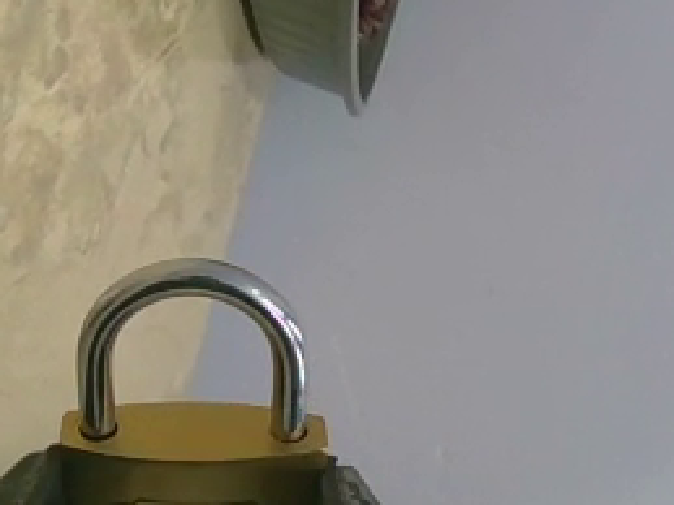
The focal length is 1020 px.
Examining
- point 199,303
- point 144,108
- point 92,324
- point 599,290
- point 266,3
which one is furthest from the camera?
point 599,290

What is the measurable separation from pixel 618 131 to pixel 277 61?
0.810 feet

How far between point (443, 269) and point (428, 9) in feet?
0.578

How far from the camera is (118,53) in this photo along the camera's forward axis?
1.172 feet

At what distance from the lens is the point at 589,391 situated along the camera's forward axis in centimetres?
68.6

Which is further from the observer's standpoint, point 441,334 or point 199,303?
point 441,334

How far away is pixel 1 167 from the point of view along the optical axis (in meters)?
0.284

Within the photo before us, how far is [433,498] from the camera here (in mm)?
693

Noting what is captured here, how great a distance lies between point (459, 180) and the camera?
698 millimetres

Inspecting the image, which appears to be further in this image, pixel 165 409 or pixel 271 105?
pixel 271 105

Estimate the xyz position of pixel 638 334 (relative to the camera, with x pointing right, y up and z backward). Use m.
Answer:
(0.197, -0.055, -0.684)

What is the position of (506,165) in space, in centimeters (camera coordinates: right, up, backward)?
(11.2, 5.7, -69.6)

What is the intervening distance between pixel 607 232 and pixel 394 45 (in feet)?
0.622

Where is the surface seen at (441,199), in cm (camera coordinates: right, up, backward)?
(6.9, 3.5, -69.8)

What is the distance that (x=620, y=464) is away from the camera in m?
0.683

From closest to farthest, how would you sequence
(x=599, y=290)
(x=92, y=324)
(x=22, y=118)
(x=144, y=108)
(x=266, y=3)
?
1. (x=92, y=324)
2. (x=22, y=118)
3. (x=144, y=108)
4. (x=266, y=3)
5. (x=599, y=290)

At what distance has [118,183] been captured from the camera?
39.5 centimetres

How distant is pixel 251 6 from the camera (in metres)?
0.539

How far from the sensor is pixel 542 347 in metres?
0.690

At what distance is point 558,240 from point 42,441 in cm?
41.3

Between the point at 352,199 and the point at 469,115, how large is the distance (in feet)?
0.314

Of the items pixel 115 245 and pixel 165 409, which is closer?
pixel 165 409

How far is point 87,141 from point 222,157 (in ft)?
0.727
